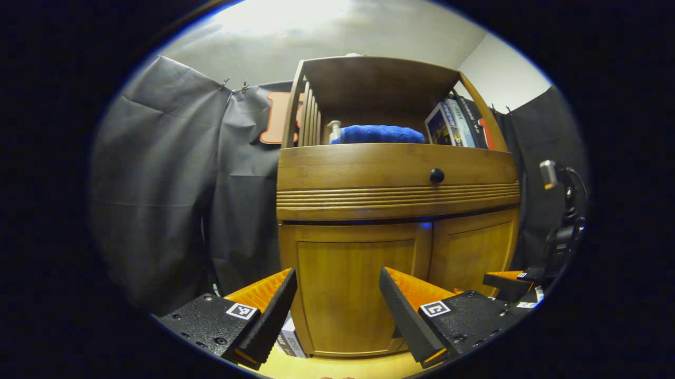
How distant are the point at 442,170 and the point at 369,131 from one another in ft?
0.552

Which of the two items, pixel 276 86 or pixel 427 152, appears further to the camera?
pixel 276 86

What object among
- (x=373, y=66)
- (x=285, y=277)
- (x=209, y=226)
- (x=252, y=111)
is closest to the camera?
(x=285, y=277)

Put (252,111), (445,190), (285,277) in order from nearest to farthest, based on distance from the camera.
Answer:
(285,277)
(445,190)
(252,111)

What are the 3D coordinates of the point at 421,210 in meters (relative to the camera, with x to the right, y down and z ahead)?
(0.143, 0.037, 0.260)

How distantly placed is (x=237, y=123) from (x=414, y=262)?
891 millimetres

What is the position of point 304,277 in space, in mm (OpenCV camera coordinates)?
(-60, 181, 272)

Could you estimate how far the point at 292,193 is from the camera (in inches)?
11.15

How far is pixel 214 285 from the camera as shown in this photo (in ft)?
1.457

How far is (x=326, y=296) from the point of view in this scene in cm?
26.5

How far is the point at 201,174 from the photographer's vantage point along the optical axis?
1.589 feet

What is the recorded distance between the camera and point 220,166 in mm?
571

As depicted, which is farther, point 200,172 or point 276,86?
point 276,86

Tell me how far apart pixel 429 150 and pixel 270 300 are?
13.44 inches

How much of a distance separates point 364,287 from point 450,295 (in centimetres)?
22.7

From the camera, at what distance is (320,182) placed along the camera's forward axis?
28.4 cm

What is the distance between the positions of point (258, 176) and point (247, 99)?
0.544m

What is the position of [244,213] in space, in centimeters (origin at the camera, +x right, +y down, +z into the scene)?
(-35.9, 9.6, 58.4)

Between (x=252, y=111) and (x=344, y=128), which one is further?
(x=252, y=111)

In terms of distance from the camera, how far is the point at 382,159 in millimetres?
284

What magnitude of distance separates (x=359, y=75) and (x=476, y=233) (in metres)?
0.673

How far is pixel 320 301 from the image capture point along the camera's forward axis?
0.266m

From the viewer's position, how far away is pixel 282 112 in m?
0.716
